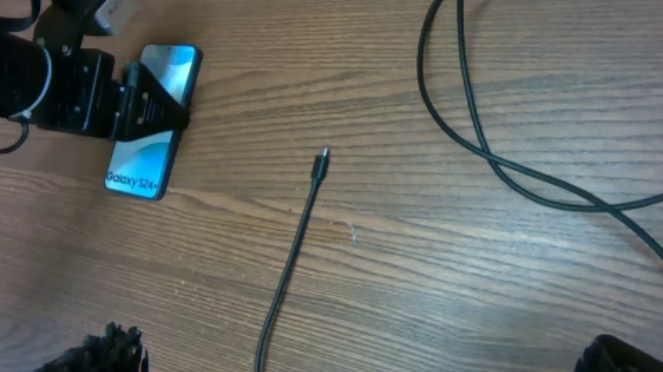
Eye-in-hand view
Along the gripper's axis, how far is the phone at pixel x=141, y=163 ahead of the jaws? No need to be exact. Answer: around 13in
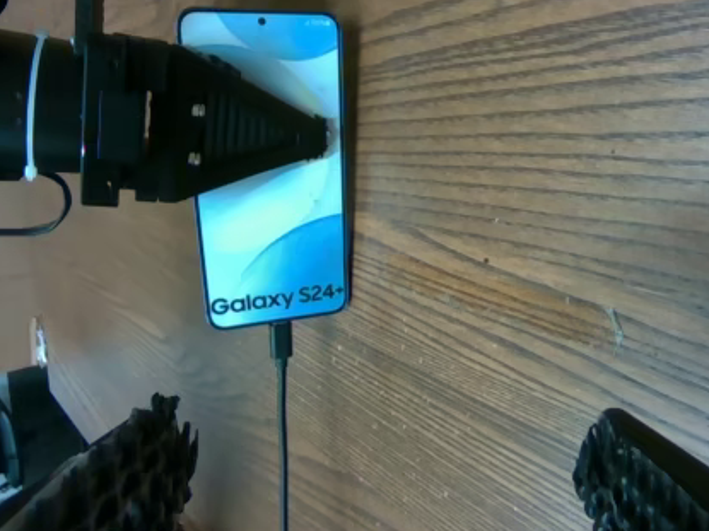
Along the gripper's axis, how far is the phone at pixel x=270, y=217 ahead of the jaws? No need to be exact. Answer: around 7in
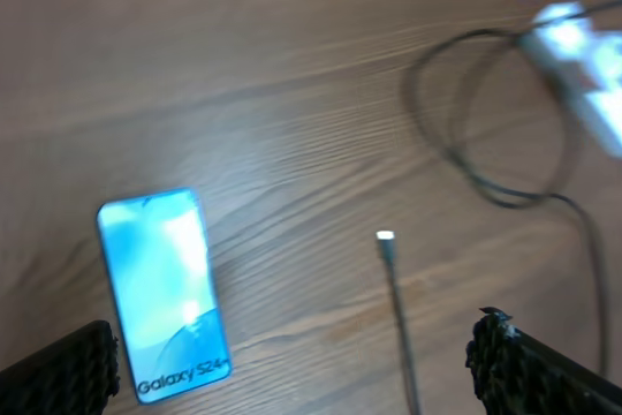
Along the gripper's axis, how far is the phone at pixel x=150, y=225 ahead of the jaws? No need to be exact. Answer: around 7in
